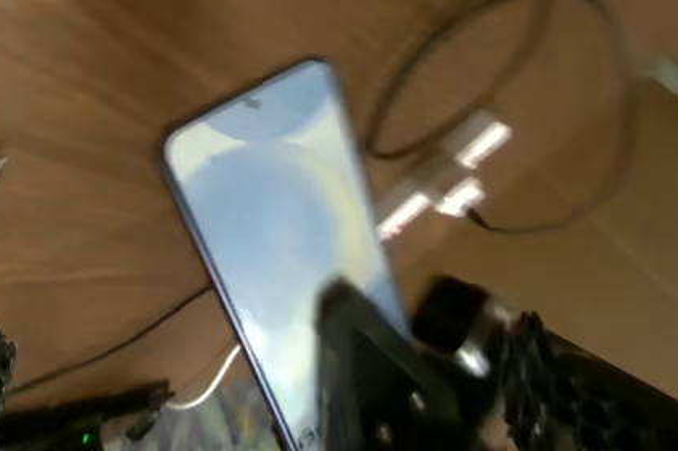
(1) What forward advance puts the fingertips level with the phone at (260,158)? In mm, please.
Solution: 97mm
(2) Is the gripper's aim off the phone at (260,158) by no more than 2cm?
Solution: yes
